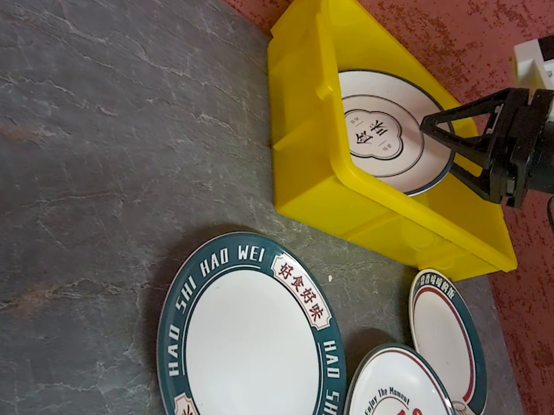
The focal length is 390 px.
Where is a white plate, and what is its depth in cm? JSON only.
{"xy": [441, 321], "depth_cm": 52.4}
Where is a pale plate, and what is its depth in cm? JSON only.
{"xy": [251, 347], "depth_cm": 30.2}
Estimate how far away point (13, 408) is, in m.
0.20
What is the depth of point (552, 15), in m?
0.50
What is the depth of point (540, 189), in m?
0.34
